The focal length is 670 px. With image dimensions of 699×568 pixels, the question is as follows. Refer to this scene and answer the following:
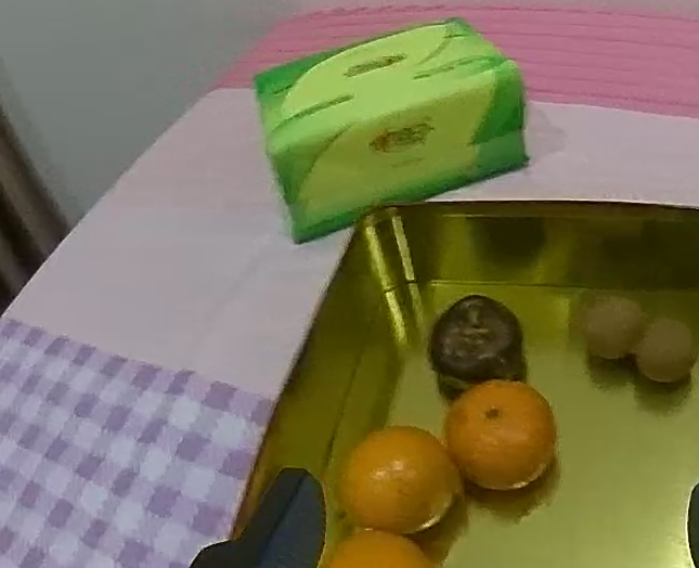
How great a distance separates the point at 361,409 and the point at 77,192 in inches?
37.31

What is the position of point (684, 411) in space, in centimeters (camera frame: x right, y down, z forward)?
(12.4, 4.8, 22.4)

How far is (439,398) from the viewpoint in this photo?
26.0 centimetres

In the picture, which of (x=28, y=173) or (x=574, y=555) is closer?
(x=574, y=555)

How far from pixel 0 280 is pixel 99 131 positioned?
1.182 ft

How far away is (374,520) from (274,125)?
19.9cm

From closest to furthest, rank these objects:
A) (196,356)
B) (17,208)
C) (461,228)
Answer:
1. (461,228)
2. (196,356)
3. (17,208)

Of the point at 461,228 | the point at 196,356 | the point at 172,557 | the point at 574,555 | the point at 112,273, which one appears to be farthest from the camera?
the point at 112,273

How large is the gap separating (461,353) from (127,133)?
2.503 ft

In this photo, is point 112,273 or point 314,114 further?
point 112,273

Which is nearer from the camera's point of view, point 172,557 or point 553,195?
point 172,557

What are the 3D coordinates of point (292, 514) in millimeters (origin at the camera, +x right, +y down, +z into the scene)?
(-10, 36, 103)

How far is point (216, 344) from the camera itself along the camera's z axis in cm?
31.5

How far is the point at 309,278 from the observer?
33.1 centimetres

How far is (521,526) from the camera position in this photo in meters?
0.213

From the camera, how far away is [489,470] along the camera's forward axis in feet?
0.695

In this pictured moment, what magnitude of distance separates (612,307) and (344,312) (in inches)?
4.10

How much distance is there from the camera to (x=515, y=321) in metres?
0.254

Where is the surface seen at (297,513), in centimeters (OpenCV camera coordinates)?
(-1.0, 3.7, 10.4)

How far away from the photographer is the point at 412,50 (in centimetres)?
34.2

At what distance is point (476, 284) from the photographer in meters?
0.292

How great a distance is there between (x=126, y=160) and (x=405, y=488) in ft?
2.757

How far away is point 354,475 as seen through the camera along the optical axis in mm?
212
